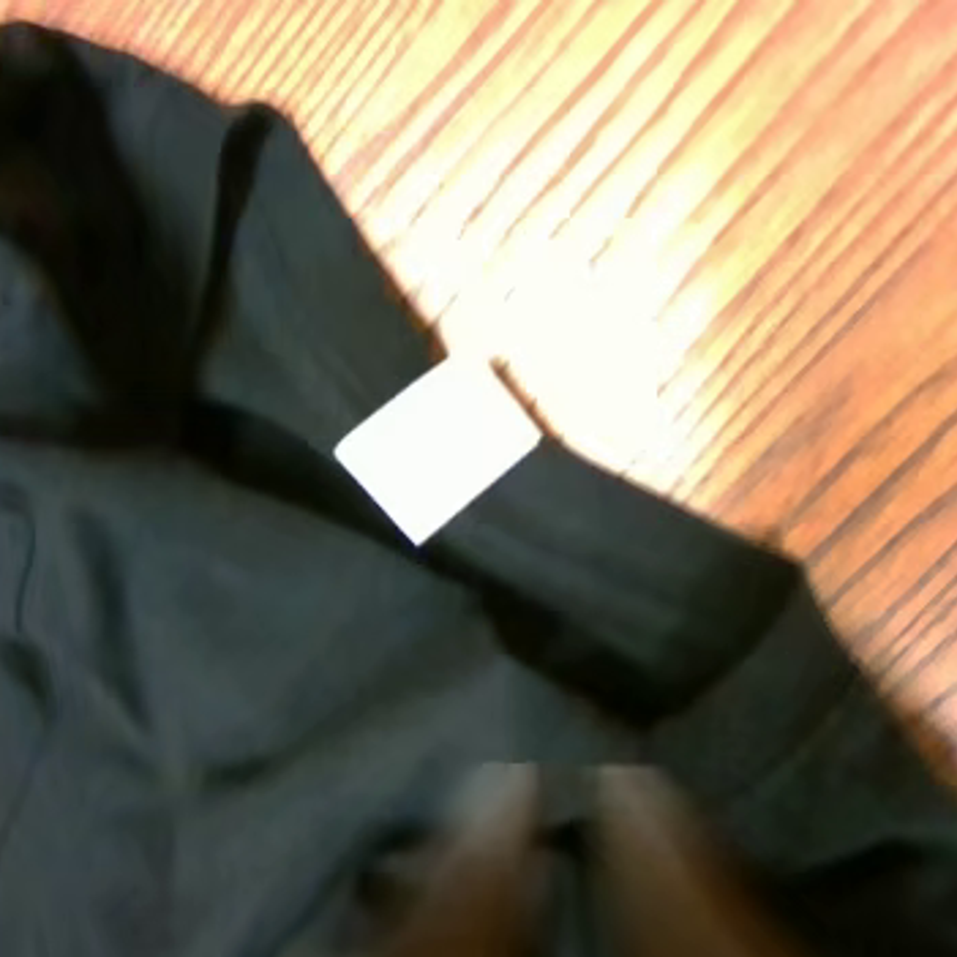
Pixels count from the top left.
Input: Along the line the hand is pointing, how far ahead of the fingertips does the small white tag lie?
Output: 11.2 cm.
Input: Quick one: fingertip distance to the black fabric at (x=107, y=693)?
Output: 15.2 cm.
Input: Left/right offset of the small white tag with respect to the end effector?
Output: Left: 2.9 cm.
